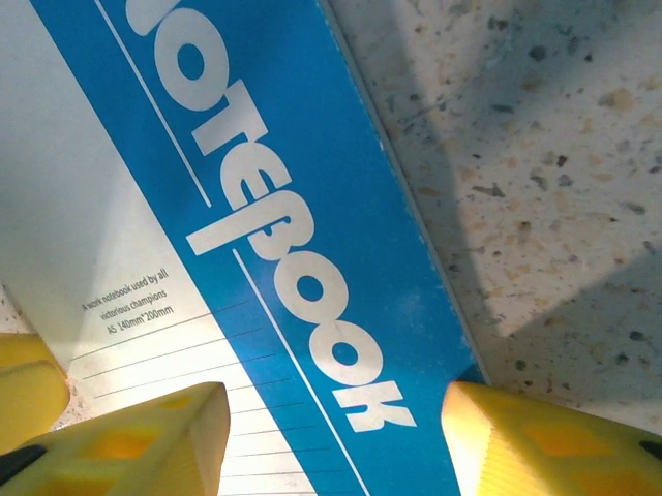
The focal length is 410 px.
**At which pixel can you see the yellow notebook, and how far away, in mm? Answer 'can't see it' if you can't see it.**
can't see it

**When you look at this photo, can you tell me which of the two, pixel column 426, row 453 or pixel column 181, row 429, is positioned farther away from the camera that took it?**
Farther: pixel column 426, row 453

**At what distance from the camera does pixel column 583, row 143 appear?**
It's about 64 millimeters away.

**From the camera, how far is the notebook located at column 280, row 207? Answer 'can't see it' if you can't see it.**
Roughly 89 millimeters from the viewpoint.

